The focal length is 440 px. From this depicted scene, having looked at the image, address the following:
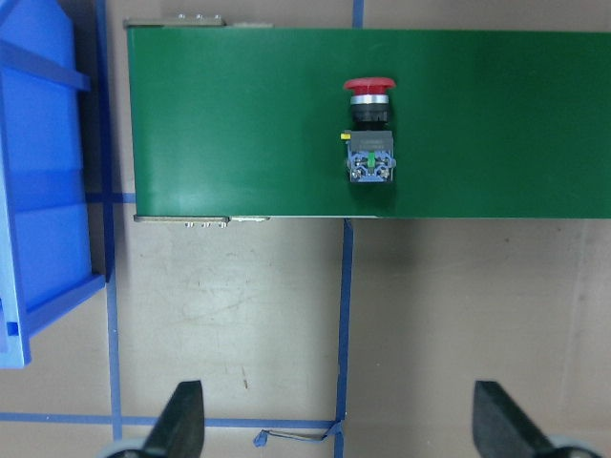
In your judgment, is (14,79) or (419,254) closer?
(14,79)

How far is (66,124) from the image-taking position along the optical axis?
1.291ft

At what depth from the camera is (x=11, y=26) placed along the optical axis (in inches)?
12.23

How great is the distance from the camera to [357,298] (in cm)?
45.5

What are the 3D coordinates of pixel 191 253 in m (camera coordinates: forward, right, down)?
(0.446, -0.117, 0.023)

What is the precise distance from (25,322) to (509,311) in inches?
17.14

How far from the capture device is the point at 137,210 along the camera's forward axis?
0.37 meters

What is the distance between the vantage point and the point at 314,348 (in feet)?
1.52

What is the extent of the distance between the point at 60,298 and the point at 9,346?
63 millimetres

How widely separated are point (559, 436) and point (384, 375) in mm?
208

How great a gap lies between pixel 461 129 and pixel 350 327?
223mm

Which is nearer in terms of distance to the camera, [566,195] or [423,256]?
[566,195]

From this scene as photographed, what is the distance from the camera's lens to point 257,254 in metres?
0.45

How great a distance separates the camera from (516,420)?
4.65 inches

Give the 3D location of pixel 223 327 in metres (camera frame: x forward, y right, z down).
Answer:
(0.458, -0.087, 0.100)

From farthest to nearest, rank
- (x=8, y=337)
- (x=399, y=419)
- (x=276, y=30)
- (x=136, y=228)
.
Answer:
(x=399, y=419) > (x=136, y=228) > (x=276, y=30) > (x=8, y=337)

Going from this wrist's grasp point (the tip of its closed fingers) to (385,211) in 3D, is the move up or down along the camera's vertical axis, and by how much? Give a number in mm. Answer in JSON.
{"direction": "up", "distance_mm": 74}

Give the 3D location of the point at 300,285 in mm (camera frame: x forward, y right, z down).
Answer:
(452, -8, 56)

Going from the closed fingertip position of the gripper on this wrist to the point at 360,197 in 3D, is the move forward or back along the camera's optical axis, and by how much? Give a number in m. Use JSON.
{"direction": "forward", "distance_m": 0.210}

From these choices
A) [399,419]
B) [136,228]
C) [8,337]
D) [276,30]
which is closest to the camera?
[8,337]

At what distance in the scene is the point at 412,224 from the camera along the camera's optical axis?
444 mm

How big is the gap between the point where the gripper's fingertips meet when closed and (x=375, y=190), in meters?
0.23

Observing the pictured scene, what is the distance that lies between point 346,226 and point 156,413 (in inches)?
11.18

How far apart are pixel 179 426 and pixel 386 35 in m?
0.33

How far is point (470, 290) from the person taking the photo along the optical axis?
1.492 ft

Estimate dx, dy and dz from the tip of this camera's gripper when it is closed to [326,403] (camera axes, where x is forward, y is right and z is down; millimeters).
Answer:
(312, 8, 126)

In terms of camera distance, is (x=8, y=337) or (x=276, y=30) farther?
(x=276, y=30)
